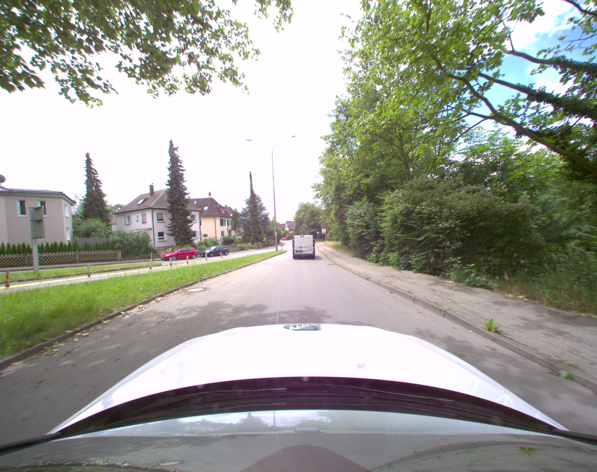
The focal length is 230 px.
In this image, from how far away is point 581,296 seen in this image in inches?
168

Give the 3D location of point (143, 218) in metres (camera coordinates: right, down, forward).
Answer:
(-22.87, -2.51, 34.21)

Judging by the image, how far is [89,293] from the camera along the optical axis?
218 inches

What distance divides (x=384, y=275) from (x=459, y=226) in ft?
9.30

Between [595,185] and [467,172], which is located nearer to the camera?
[595,185]

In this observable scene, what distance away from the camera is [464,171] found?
387 inches

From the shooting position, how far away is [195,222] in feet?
130

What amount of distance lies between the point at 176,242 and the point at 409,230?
32581 mm

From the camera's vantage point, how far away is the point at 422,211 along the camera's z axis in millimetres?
8205

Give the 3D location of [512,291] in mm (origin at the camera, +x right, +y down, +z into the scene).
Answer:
(4945, 1268, 5351)

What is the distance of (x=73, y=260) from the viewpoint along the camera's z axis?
2366 centimetres

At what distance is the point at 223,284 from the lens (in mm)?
7735

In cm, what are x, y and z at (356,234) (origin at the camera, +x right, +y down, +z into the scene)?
(400, -11, 1610)

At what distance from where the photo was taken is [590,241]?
20.0 feet

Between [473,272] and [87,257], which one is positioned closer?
[473,272]

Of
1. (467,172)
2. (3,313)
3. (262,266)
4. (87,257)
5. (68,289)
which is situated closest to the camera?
(3,313)

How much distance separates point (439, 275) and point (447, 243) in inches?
51.8

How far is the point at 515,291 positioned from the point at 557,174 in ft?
14.1

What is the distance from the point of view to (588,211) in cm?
621

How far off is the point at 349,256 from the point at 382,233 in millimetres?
5828

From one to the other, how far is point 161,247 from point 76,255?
11.2 meters

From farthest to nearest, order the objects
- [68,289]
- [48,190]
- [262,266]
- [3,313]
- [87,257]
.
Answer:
[48,190], [87,257], [262,266], [68,289], [3,313]

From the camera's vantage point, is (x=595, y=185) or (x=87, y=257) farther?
(x=87, y=257)
